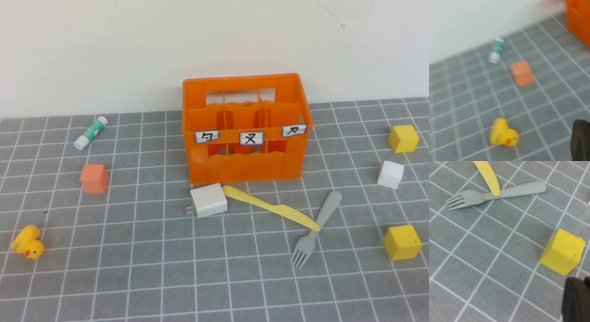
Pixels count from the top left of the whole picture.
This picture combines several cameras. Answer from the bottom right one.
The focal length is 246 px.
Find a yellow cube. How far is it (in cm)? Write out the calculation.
Location: (563, 251)
Edges: (554, 271), (572, 234)
Apparent size = sqrt((572 - 554)**2 + (271 - 234)**2) = 41 px
Actual size ~ 5.0 cm
Distance from the camera = focal length * actual size / apparent size = 246 * 5.0 / 41 = 30.0 cm
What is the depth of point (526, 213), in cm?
35.0
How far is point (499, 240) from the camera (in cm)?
31.7
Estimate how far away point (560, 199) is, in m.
0.379
